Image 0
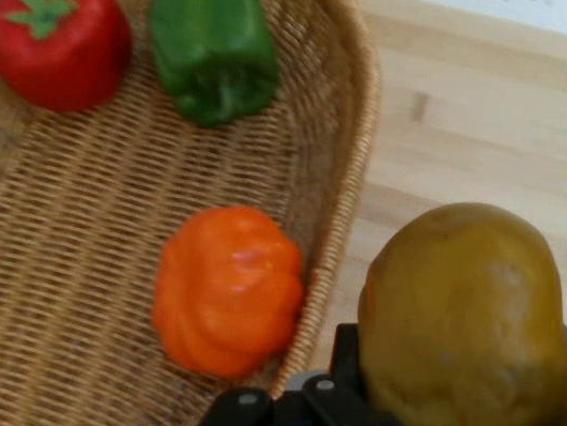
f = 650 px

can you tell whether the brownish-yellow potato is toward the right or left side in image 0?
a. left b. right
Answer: b.
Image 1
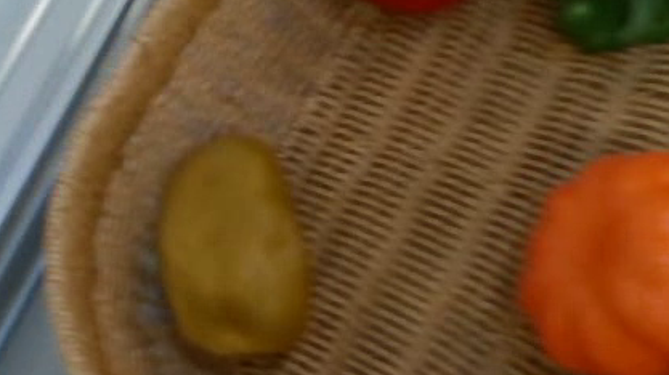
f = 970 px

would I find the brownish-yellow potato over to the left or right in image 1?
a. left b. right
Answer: a.
